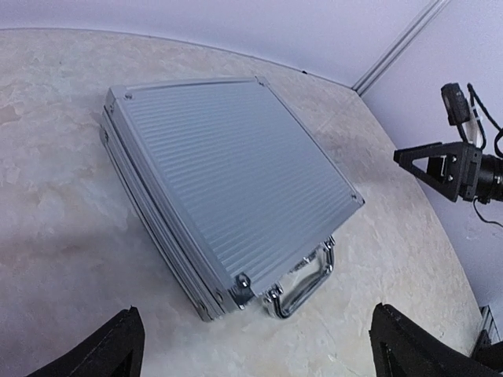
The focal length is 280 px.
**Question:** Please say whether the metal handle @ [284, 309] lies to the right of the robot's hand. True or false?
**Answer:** True.

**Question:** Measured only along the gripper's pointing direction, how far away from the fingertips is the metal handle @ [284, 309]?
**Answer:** 10.4 cm.

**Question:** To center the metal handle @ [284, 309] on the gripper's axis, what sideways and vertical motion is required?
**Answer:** Right 2.9 cm; down 11.9 cm.

